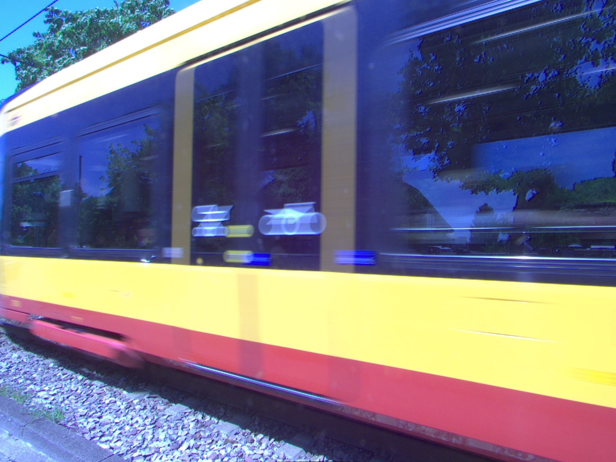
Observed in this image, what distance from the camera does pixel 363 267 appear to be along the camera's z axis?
2.20 metres

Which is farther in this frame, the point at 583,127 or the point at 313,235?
the point at 583,127

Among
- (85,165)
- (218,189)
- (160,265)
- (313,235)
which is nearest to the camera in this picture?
(313,235)

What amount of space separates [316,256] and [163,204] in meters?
1.80

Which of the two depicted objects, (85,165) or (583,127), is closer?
(583,127)

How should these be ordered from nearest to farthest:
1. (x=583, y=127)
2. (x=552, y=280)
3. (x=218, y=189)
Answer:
(x=552, y=280)
(x=218, y=189)
(x=583, y=127)

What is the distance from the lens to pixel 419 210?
7.69ft

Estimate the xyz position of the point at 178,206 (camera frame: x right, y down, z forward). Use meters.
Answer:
(-1.18, -0.21, 3.48)

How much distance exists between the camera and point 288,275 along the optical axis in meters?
2.47

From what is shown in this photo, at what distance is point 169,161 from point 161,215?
544 mm

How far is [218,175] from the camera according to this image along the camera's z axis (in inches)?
112

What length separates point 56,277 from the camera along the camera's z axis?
14.1 feet

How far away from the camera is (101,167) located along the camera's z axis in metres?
7.80

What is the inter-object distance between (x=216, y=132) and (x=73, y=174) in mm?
2816

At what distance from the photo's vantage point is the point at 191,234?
3.01 meters

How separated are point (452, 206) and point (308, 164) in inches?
34.5

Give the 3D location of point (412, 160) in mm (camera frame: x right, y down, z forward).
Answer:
(1237, -807, 4478)

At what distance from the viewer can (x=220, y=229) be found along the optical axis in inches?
112

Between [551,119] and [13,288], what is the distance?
6.35 meters

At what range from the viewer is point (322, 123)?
2.37 meters

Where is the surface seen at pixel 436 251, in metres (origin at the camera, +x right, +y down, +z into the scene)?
(0.68, 0.11, 1.97)

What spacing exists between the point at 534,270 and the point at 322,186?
48.4 inches

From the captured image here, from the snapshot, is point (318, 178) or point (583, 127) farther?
point (583, 127)
